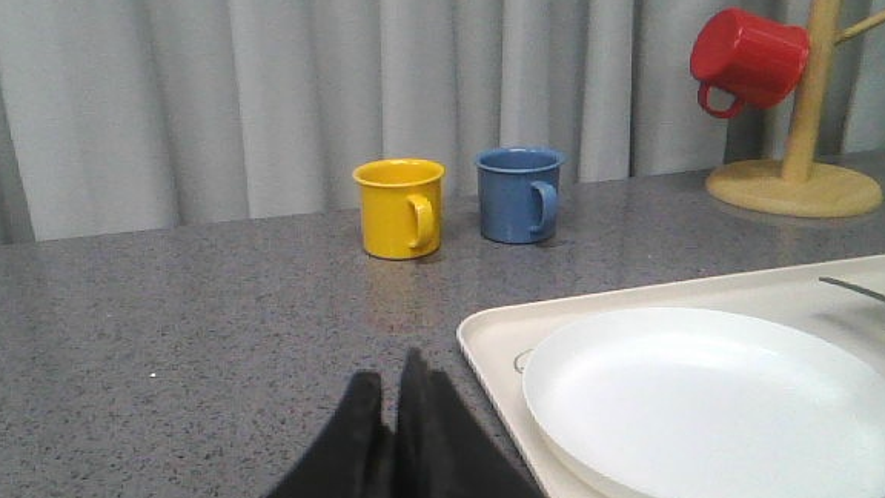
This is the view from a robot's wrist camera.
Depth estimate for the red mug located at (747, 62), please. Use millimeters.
659 millimeters
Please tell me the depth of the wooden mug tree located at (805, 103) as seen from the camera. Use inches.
28.0 inches
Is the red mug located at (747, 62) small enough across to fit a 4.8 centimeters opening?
No
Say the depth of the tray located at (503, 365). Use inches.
18.3 inches
